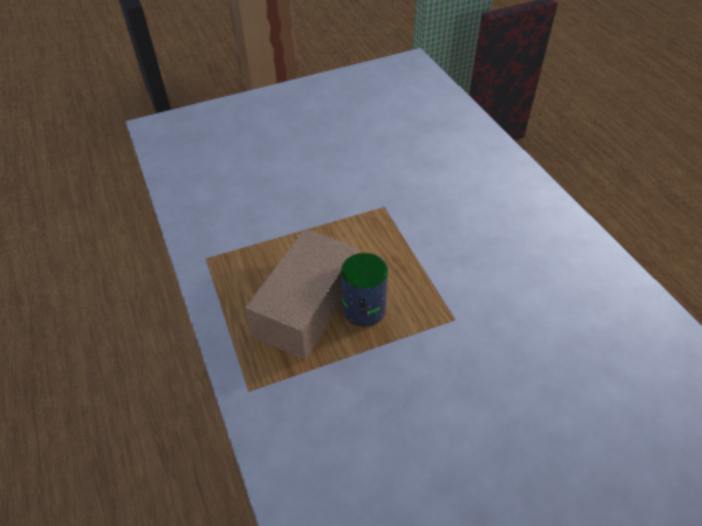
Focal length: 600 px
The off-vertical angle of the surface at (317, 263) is 90 deg.
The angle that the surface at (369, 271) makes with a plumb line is 90 deg.
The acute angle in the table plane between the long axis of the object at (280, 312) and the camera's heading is 27 deg.
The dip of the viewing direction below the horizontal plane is 49 deg.
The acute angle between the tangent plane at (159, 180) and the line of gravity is 90 deg.
